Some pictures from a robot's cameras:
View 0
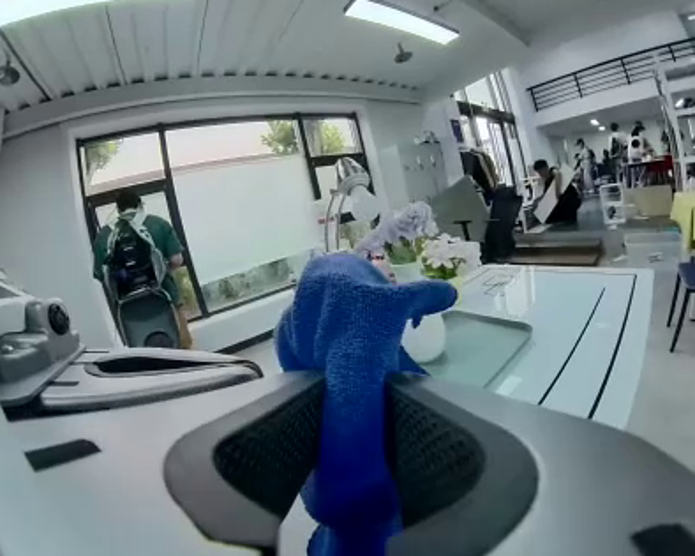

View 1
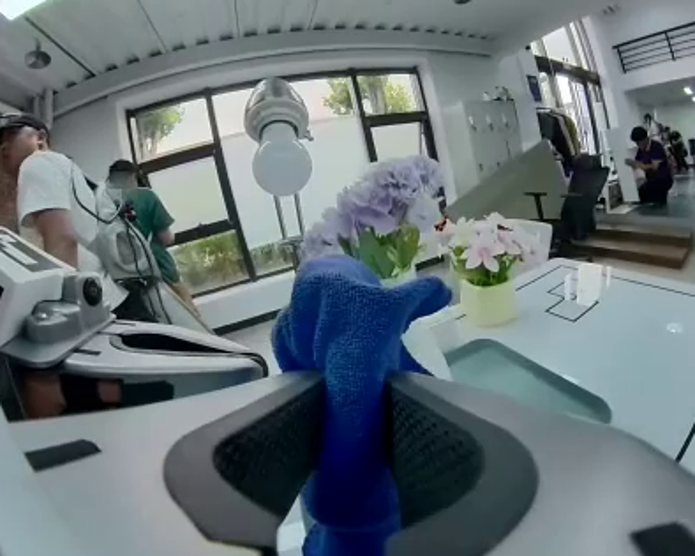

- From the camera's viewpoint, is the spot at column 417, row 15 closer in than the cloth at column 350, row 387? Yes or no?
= No
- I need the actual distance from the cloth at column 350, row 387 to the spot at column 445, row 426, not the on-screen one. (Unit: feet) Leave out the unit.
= 0.1
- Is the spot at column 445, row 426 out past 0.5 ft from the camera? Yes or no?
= No
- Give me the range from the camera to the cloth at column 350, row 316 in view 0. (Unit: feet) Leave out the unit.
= 0.3
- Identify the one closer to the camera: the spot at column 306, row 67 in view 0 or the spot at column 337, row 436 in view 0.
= spot at column 337, row 436 in view 0
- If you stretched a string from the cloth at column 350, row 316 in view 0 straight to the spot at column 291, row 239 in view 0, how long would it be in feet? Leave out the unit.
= 10.5
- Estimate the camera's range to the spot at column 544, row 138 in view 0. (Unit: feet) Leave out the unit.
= 11.9
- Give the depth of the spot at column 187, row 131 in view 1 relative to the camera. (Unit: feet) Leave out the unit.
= 7.8
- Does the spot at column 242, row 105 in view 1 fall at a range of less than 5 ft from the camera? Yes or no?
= No
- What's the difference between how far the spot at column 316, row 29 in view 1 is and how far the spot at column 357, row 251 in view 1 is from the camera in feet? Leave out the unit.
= 6.0
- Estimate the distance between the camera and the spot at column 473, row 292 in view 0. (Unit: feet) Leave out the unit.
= 2.6
